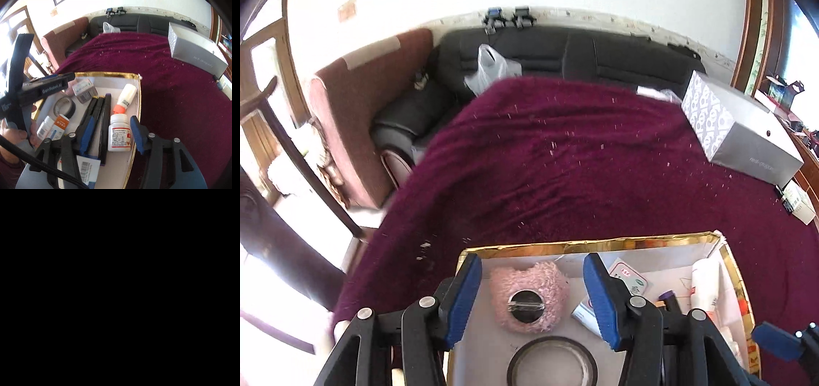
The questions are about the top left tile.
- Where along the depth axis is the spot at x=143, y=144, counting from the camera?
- 70 millimeters
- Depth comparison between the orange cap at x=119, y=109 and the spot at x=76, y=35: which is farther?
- The spot at x=76, y=35
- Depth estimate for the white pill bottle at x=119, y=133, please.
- 127 millimeters
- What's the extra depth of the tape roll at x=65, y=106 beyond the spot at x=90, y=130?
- 100 millimeters
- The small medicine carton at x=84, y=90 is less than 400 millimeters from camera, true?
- Yes
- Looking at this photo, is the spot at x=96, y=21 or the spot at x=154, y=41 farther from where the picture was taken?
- The spot at x=96, y=21
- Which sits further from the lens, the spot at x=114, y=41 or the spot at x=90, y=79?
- The spot at x=114, y=41
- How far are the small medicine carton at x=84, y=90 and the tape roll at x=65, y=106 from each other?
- 71 millimeters
